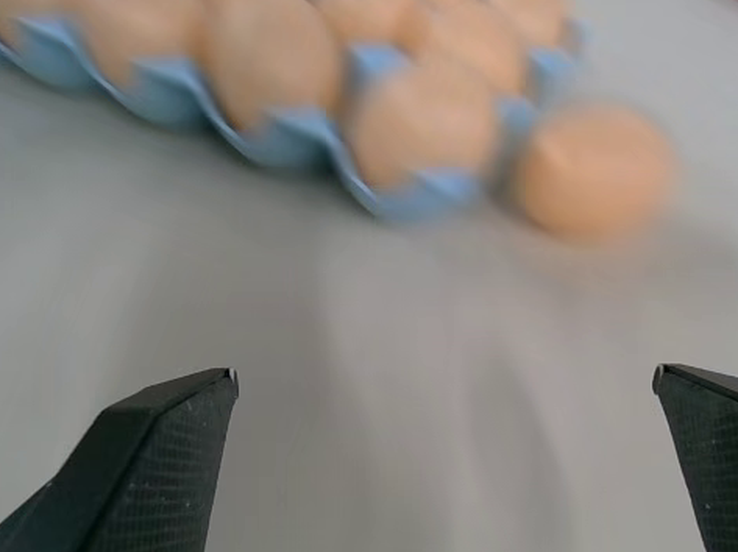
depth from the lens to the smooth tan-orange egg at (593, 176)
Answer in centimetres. Maybe 19 cm.
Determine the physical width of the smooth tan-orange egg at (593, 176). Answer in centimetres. It measures about 5 cm.
